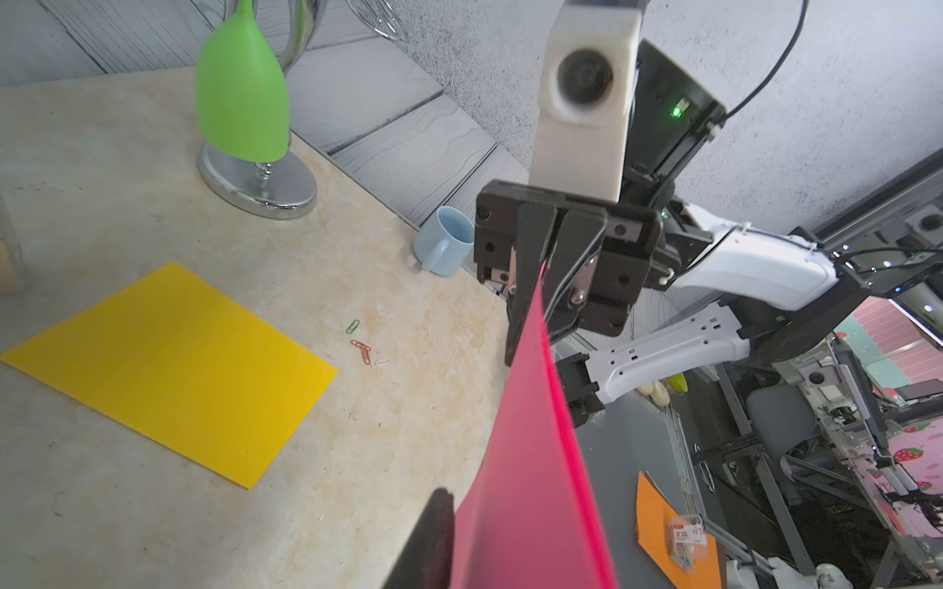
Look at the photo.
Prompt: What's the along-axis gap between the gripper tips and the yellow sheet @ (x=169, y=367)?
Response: 19.6 cm

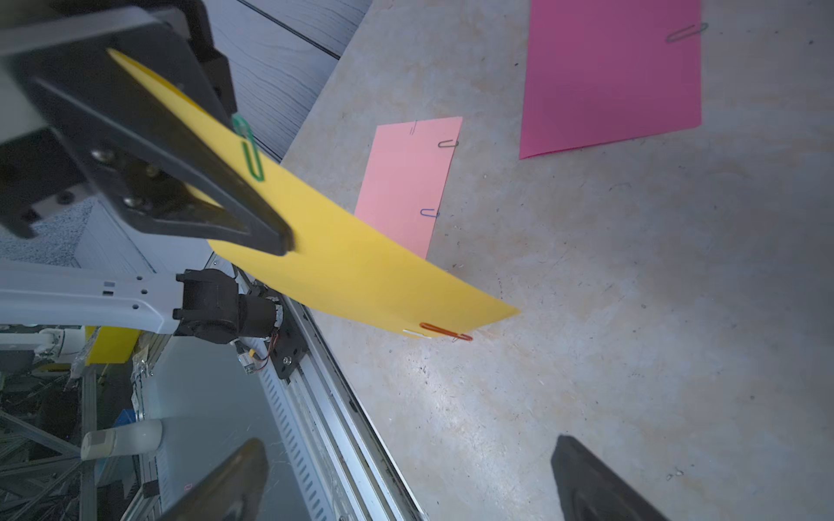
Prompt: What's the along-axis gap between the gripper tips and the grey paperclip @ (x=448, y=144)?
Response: 34.0 cm

